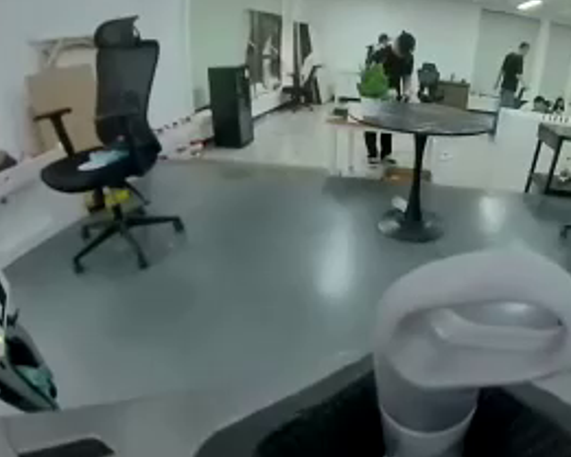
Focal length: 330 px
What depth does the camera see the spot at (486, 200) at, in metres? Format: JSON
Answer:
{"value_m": 2.30}
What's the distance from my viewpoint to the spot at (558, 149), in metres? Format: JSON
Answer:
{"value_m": 2.04}
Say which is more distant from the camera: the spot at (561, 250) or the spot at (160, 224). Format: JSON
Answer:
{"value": "spot at (160, 224)"}
